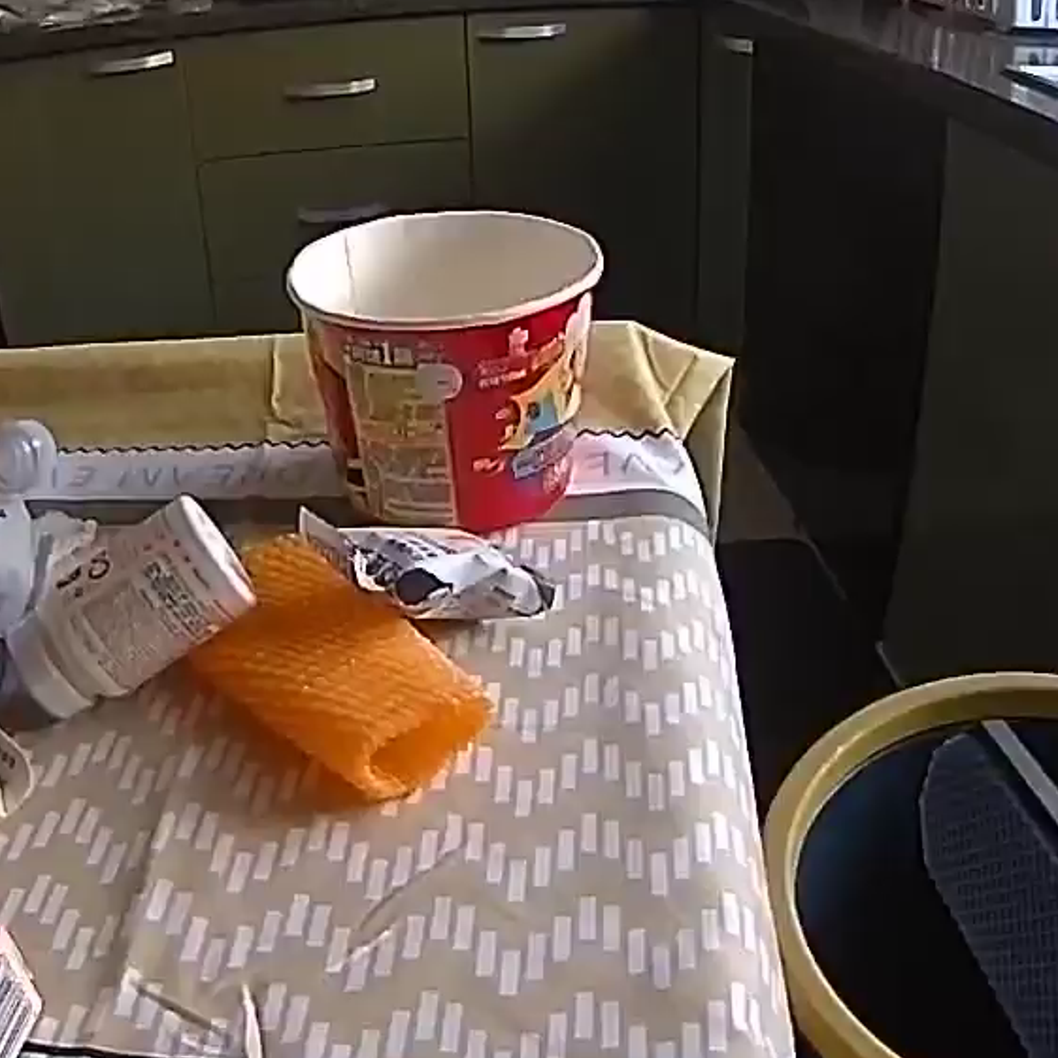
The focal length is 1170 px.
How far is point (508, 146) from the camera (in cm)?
193.6
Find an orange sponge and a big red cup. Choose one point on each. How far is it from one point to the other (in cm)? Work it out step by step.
Orange sponge: pixel (344, 683), depth ≈ 36.7 cm
Big red cup: pixel (453, 361), depth ≈ 44.2 cm
Offset across the image ≈ 11.3 cm
Depth offset = 44.2 - 36.7 = 7.5 cm
Distance = √(offset across the image² + depth offset²) = √(11.3² + 7.5²) = 13.6 cm
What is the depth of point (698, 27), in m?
1.84
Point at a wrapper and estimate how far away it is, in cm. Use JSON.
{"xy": [436, 579], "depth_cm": 38.8}
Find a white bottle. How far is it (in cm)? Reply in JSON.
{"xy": [146, 606], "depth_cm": 37.5}
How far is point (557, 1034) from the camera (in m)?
0.27
